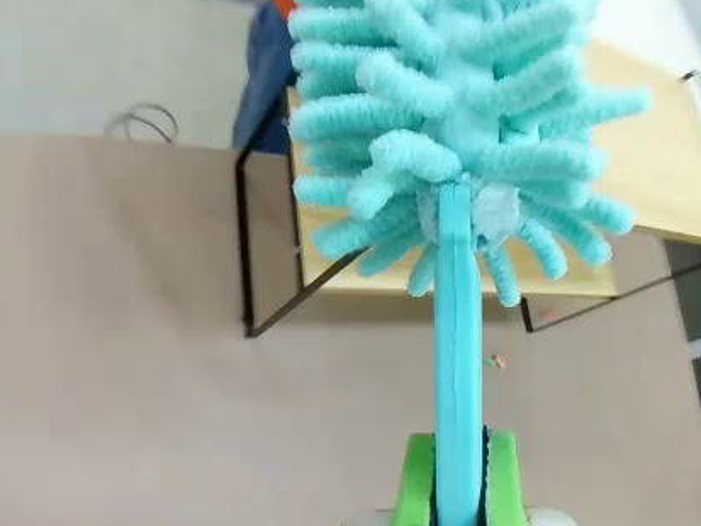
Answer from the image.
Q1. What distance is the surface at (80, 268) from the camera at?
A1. 0.581 metres

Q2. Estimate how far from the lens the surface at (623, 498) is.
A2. 0.800 metres

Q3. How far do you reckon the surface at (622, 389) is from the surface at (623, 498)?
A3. 0.168 metres

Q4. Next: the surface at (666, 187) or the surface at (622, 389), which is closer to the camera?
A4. the surface at (666, 187)

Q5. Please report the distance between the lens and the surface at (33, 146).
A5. 0.597 metres

